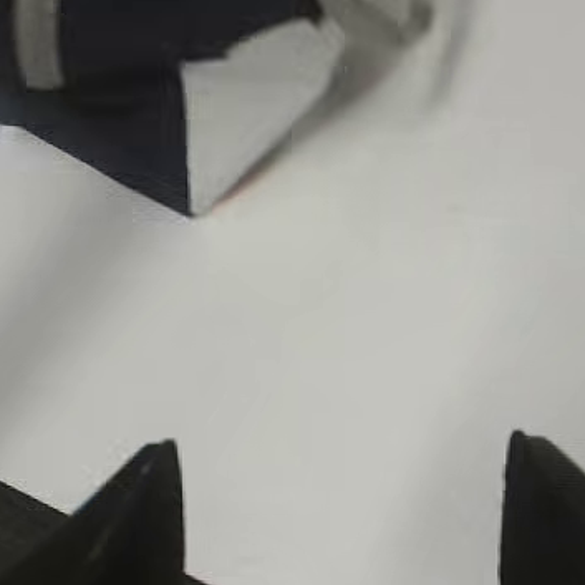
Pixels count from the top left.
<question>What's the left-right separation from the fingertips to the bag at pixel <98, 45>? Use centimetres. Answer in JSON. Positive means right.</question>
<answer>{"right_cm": -9.1}</answer>
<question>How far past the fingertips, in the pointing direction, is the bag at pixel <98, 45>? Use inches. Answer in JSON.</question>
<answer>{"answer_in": 9.5}</answer>
